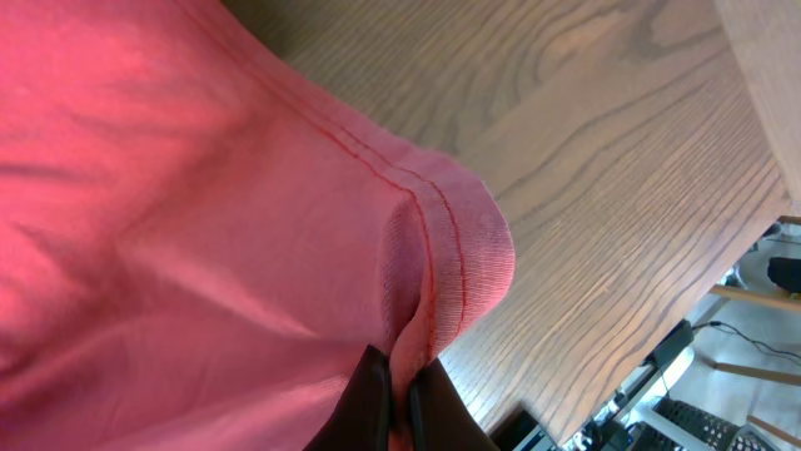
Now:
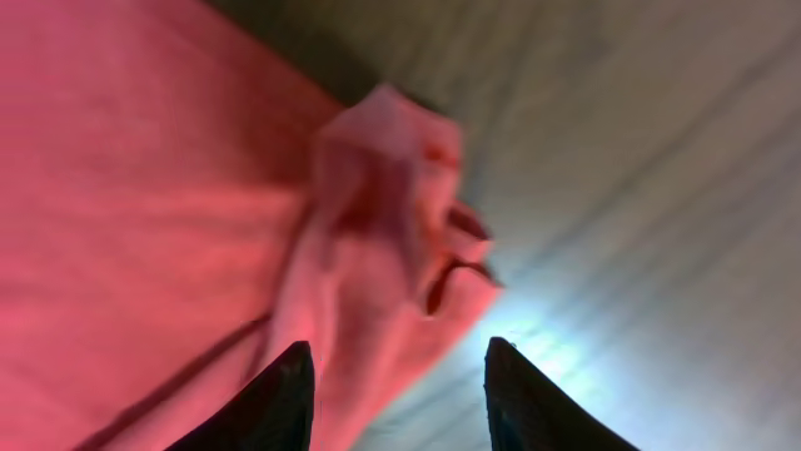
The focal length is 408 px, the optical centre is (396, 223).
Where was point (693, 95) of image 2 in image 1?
[493, 186]
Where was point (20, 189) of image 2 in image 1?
[68, 158]
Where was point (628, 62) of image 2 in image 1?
[465, 162]
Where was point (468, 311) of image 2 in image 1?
[361, 287]
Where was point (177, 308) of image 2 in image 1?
[166, 261]
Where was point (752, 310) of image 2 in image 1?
[511, 306]
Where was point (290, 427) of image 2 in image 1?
on the gripper
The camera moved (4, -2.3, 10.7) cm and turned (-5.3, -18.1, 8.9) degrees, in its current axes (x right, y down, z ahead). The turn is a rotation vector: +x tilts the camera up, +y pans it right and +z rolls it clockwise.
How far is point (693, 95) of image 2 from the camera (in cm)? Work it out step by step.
In image 1: (493, 186)
Lens distortion: small
Corrected for the turn = (493, 186) rotated by (5.3, 18.1, -8.9) degrees = (636, 111)
Shift in x = 636 - 693 = -57 px
Pixels from centre = 636 - 396 = 240 px
Depth = (focal length × move right - pixels from centre × move ahead) / shift = (408 × 4 - 240 × 10.7) / (-57) = (1632 - 2568) / (-57) = -936 / (-57) = 16.4 cm
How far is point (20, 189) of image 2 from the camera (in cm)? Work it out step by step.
In image 1: (68, 158)
Lens distortion: small
Corrected for the turn = (68, 158) rotated by (5.3, 18.1, -8.9) degrees = (232, 168)
Shift in x = 232 - 20 = 212 px
Pixels from centre = 232 - 396 = -164 px
Depth = (focal length × move right - pixels from centre × move ahead) / shift = (408 × 4 - (-164) × 10.7) / 212 = (1632 - (-1754.8)) / 212 = 3386.8 / 212 = 16.0 cm
